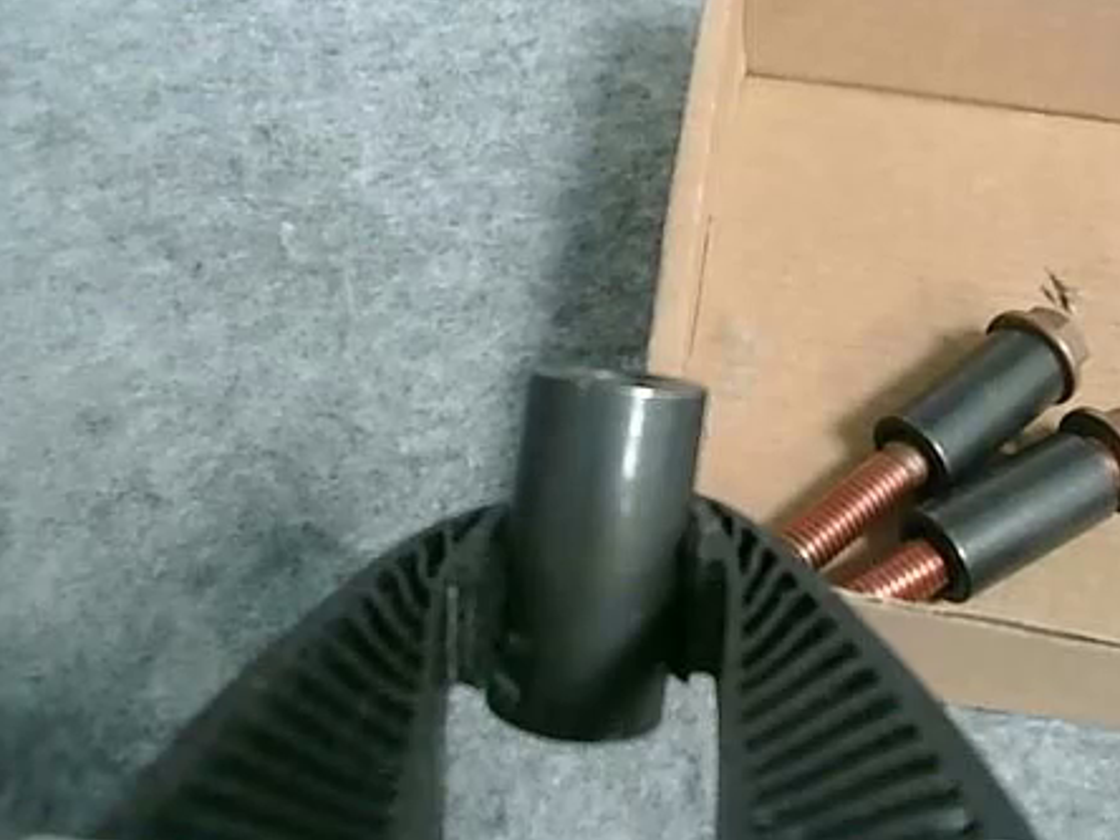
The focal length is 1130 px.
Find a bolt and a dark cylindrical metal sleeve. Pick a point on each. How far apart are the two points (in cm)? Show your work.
Bolt: pixel (1027, 364), depth ≈ 20.3 cm
Dark cylindrical metal sleeve: pixel (596, 523), depth ≈ 10.8 cm
Difference across the image ≈ 7.3 cm
Depth difference = 20.3 − 10.8 = 9.5 cm
Total distance = √(difference across the image² + depth difference²) = √(7.3² + 9.5²) = 12.0 cm
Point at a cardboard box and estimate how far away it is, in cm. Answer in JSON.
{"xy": [937, 132], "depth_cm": 26.1}
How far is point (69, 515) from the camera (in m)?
0.191
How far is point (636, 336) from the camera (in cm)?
22.1
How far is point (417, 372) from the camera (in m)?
0.213
